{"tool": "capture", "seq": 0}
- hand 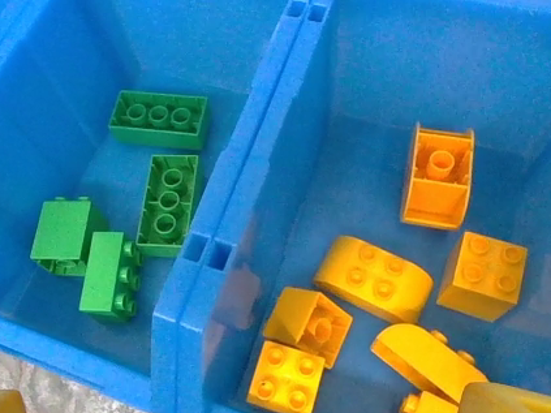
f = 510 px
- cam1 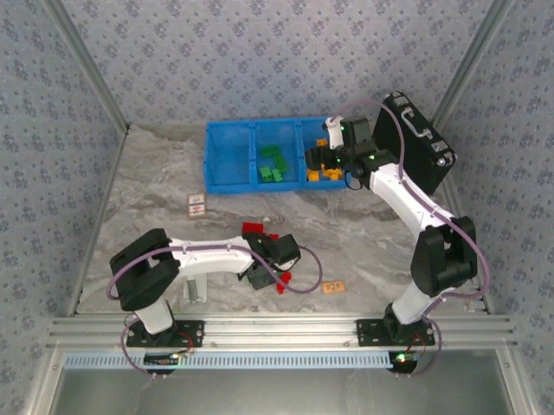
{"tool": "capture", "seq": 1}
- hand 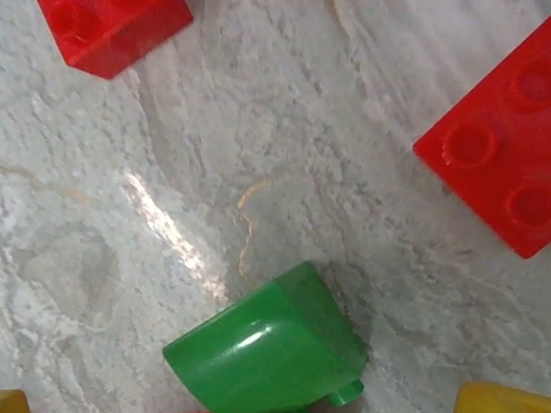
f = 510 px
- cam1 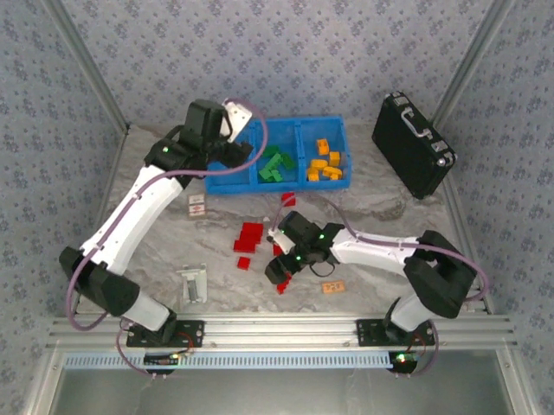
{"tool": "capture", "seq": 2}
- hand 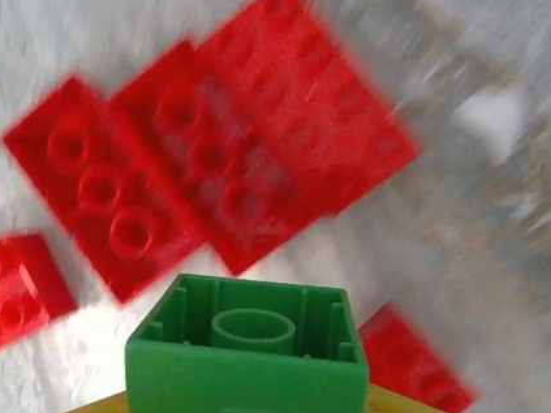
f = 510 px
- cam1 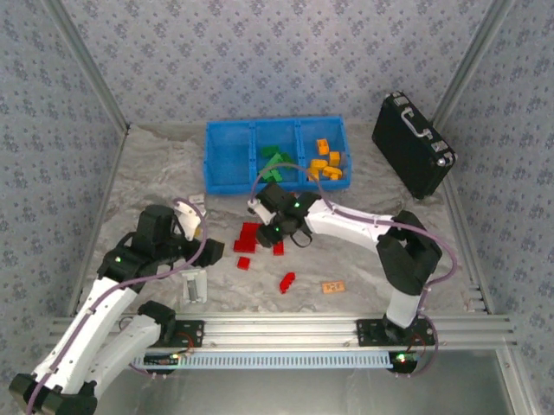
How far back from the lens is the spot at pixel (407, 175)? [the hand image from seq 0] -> 0.317 meters.
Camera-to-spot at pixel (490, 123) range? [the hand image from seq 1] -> 0.102 meters.
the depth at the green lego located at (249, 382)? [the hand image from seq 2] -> 0.069 meters.
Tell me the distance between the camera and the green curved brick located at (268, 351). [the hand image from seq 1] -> 0.109 meters.
